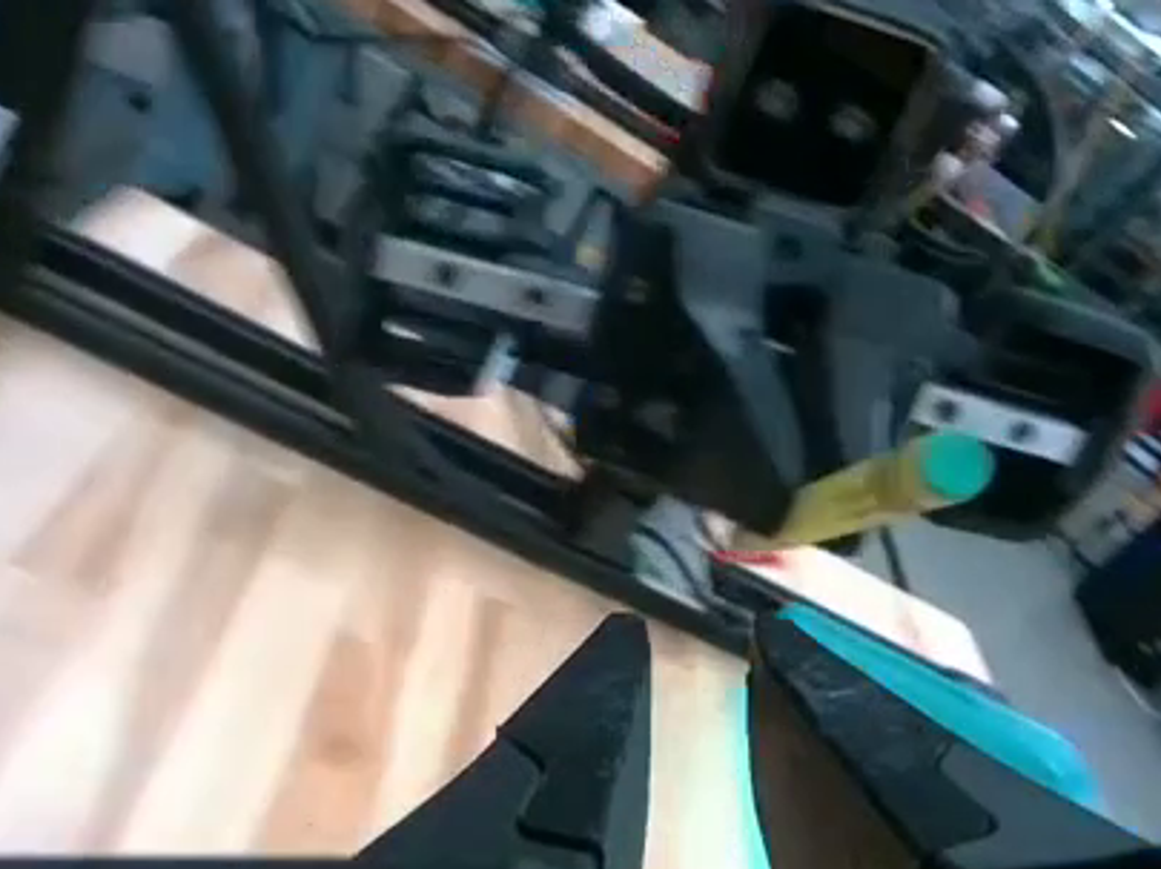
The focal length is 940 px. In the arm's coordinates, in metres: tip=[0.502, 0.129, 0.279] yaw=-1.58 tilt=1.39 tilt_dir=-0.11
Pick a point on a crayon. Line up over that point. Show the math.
Crayon: at (898, 488)
Spot straight below the gripper: below the image
Error right in the image ≈ 0.024 m
Error up in the image ≈ 0.035 m
Image right, in the arm's axes = (cos(yaw), sin(yaw)) = (cos(-1.58), sin(-1.58)) = (-0.009, -1.000)
Image up, in the arm's axes = (-sin(yaw), cos(yaw)) = (1.000, -0.009)
Move = error right × image right + error up × image up = 0.024 × (-0.009, -1.000) + 0.035 × (1.000, -0.009) = (0.035, -0.024) m
Goal = tip + move = (0.502, 0.129) + (0.035, -0.024) = (0.537, 0.105) m
Distance to move = √(0.035² + (-0.024)²) = 0.042 m
Lined up before moving (within 0.02 m)? 0.042 ≥ 0.02, so no
